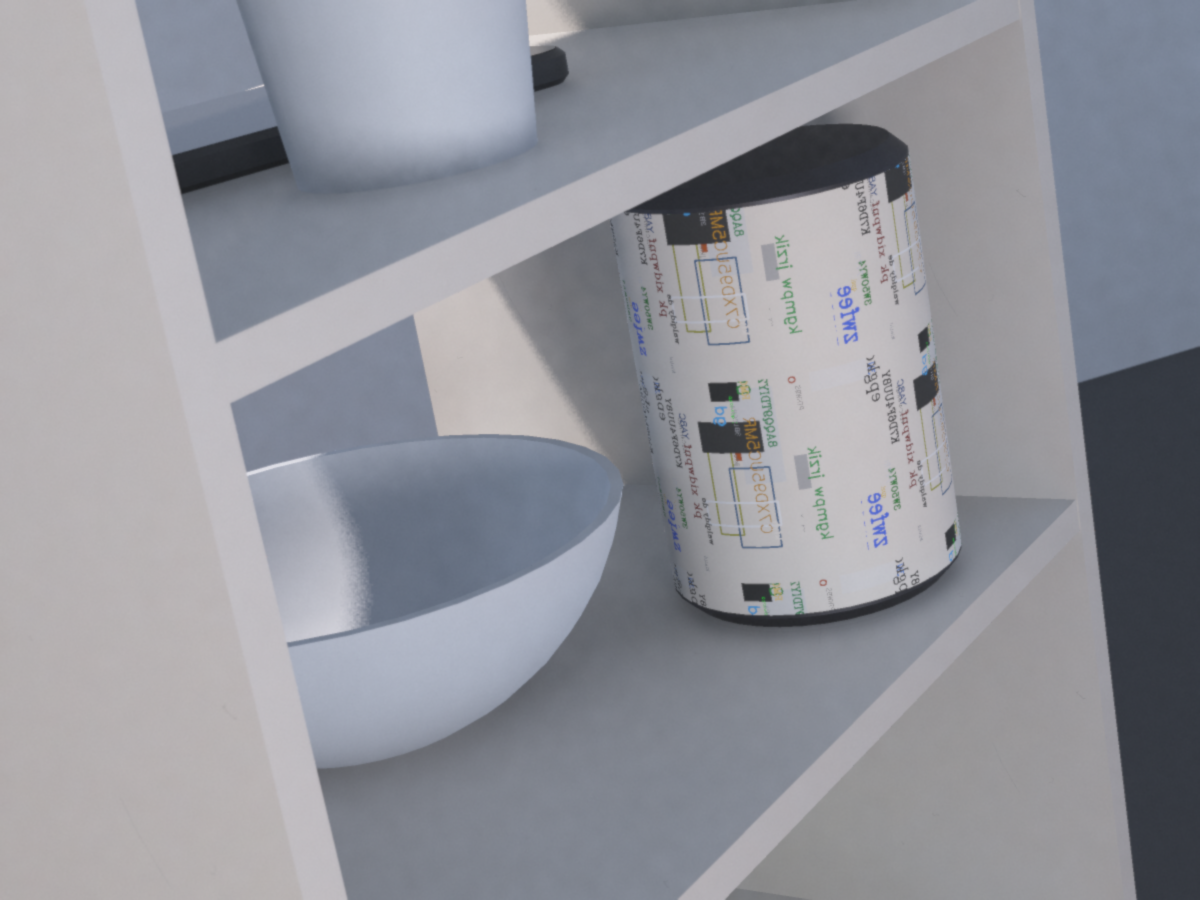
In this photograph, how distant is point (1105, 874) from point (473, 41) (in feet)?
1.087

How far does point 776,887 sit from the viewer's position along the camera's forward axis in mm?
673

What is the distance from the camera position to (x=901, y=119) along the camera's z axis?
1.835ft

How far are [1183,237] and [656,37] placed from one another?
13.377ft

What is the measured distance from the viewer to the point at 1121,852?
0.603 m

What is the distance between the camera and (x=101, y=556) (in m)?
0.314

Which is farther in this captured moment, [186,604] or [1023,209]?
[1023,209]

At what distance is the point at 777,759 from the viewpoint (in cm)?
45.4

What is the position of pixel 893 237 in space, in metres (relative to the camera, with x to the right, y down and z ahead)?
(0.069, -0.050, 0.501)

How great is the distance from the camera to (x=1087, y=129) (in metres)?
4.297

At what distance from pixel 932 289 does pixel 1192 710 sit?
2501mm

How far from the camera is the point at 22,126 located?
292mm

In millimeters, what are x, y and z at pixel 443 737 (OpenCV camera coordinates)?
(-36, 66, 491)

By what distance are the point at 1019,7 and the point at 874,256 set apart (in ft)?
0.276

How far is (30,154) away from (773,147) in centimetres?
26.2

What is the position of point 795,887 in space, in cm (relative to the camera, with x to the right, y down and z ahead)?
(6.1, 13.6, 66.9)

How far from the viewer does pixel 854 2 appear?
0.551 metres

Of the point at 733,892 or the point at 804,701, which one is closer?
the point at 804,701

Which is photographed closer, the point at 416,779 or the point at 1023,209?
the point at 416,779

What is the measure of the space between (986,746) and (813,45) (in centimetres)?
22.6

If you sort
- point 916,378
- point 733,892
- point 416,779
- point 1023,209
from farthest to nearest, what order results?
point 733,892 → point 1023,209 → point 916,378 → point 416,779

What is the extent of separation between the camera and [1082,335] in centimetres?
439.8

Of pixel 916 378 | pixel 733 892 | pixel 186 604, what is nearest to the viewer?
pixel 186 604
